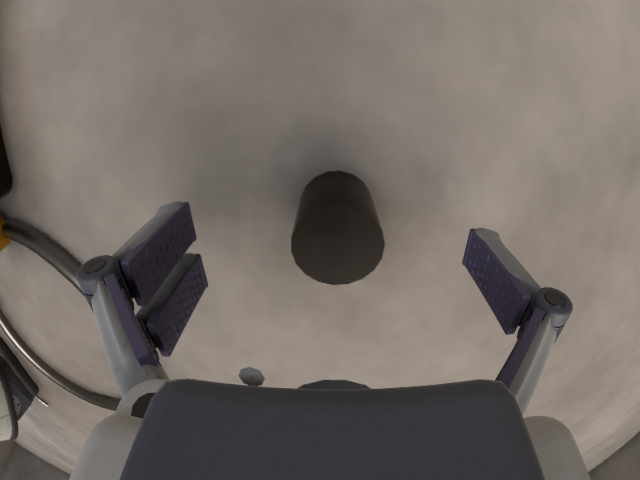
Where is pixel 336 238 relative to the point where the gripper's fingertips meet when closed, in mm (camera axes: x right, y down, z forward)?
(2, -3, -4)

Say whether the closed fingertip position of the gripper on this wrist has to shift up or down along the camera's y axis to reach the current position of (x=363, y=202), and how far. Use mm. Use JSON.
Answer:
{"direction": "up", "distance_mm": 18}

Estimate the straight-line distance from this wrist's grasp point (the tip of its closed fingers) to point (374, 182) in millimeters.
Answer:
51

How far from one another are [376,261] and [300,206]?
43mm

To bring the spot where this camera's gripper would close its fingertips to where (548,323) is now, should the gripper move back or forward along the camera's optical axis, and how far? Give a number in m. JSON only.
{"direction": "back", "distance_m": 0.059}

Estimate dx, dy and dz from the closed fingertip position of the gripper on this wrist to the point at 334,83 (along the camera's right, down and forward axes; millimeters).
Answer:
(2, -78, 5)

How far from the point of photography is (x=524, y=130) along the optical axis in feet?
0.466

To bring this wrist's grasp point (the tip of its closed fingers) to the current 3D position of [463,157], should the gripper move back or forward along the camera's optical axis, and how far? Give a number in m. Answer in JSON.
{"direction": "forward", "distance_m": 0.020}

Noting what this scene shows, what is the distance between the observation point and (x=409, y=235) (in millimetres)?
178

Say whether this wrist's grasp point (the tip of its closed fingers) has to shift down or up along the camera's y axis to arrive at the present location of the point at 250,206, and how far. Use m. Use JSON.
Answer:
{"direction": "up", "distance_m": 0.021}

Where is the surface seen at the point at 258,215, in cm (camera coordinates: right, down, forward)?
(-3.5, -1.4, 17.5)

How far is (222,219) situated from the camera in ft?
0.579

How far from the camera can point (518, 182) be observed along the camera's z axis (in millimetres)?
157

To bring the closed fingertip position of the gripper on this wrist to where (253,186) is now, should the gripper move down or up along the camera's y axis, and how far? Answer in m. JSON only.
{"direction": "up", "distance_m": 0.032}

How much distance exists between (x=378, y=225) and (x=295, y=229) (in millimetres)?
34

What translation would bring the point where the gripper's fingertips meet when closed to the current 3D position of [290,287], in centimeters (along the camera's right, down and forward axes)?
(-2.4, 2.8, 6.7)

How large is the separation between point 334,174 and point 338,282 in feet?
0.179

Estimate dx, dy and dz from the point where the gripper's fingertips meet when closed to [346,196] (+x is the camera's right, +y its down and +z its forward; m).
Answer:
(0.006, -0.021, -0.004)

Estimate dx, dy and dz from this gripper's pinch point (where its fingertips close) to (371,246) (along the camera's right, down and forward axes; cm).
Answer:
(1.6, 0.0, -0.3)

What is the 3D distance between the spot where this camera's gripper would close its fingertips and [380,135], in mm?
63
